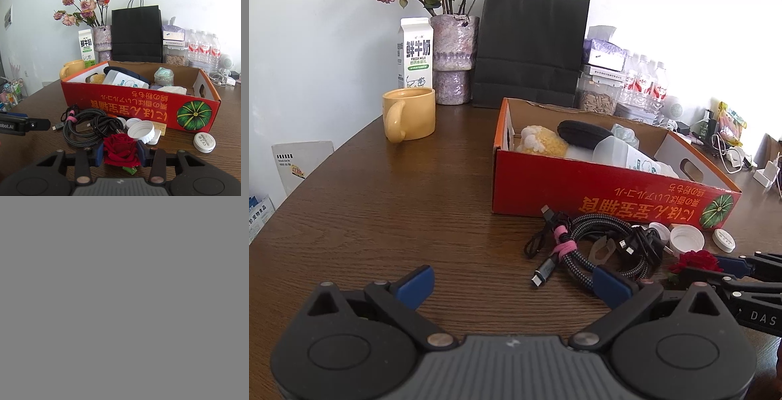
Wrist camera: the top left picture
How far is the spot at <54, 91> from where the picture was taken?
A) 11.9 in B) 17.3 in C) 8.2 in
B
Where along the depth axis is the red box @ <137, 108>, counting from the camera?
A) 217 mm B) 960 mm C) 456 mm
A
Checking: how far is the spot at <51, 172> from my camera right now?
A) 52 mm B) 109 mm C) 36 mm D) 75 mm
A
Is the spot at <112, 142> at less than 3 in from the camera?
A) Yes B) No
B
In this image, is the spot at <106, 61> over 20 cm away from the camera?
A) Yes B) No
A
